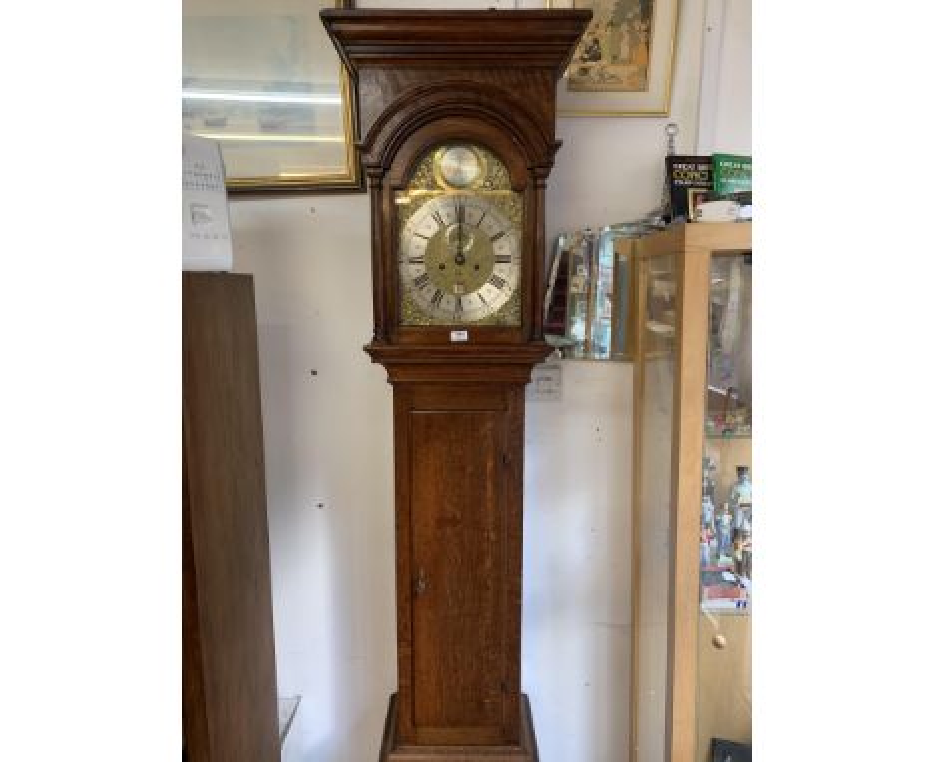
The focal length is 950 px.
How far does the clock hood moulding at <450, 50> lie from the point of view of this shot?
214.6 cm.
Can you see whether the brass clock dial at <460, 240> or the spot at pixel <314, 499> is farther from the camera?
The spot at pixel <314, 499>.
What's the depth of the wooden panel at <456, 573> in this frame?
236.2 cm.
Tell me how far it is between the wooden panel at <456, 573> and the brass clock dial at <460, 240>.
82.0 cm.
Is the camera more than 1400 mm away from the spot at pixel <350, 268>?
Yes.
